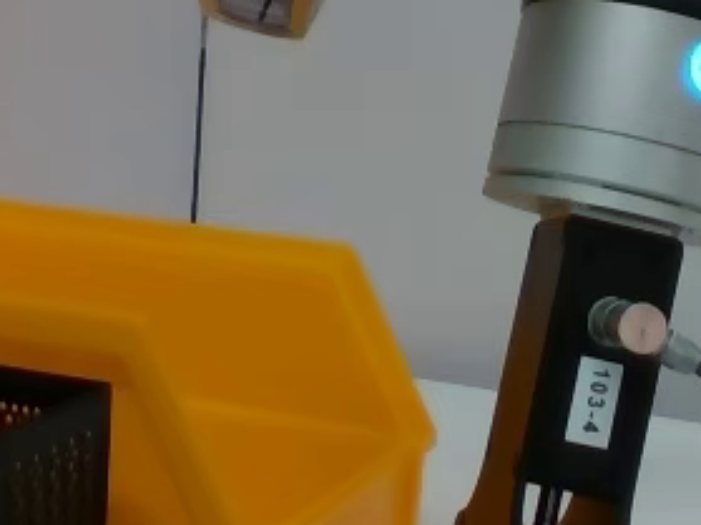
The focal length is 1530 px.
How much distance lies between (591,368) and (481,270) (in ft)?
1.659

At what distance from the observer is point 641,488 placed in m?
0.664

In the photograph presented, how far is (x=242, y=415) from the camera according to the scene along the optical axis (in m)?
0.532

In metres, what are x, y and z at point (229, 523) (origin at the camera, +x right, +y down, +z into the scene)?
(-0.030, 0.066, 0.393)

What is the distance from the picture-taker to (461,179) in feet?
2.762

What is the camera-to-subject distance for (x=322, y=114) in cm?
85.7

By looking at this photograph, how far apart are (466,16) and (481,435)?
0.238 meters

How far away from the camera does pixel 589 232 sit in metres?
0.343

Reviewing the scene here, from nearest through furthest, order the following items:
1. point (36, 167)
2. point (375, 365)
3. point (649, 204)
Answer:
1. point (649, 204)
2. point (375, 365)
3. point (36, 167)

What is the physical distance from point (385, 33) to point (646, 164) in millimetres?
520

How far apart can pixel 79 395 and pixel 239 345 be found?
0.159 meters

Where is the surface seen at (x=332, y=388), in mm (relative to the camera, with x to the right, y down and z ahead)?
(-6, 42, 520)

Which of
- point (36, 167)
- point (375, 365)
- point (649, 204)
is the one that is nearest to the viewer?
point (649, 204)

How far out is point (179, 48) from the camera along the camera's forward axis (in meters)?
0.850

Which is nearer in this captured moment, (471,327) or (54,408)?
(54,408)

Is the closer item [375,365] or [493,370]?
[375,365]

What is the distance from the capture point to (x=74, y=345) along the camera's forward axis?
39.8 cm

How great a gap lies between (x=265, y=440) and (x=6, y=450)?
0.196 m

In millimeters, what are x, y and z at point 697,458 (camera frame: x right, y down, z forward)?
(162, 92, 713)

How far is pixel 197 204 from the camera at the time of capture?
885 mm

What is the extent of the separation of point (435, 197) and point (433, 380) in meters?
0.104

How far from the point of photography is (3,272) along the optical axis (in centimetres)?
55.9
